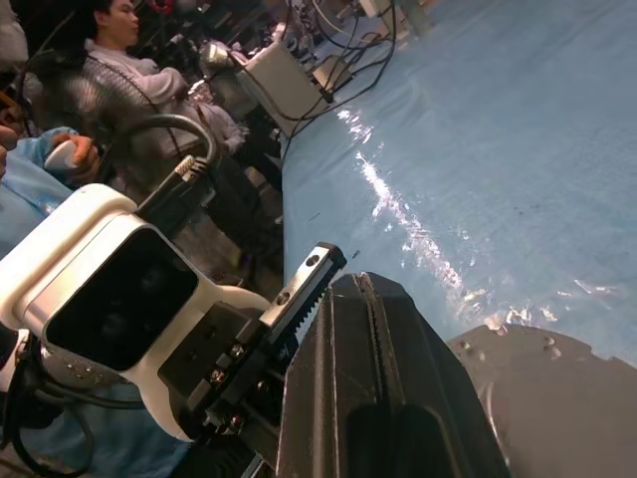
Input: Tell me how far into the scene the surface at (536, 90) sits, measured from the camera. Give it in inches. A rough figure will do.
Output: ~14 inches
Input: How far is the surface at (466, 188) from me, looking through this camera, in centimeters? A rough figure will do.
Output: ~32 centimeters
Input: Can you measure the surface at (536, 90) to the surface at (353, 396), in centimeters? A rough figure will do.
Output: ~37 centimeters
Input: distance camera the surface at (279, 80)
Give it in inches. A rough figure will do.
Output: ~31 inches
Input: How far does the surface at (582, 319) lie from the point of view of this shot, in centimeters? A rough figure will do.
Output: ~19 centimeters
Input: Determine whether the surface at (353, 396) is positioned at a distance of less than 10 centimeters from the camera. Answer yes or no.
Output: yes
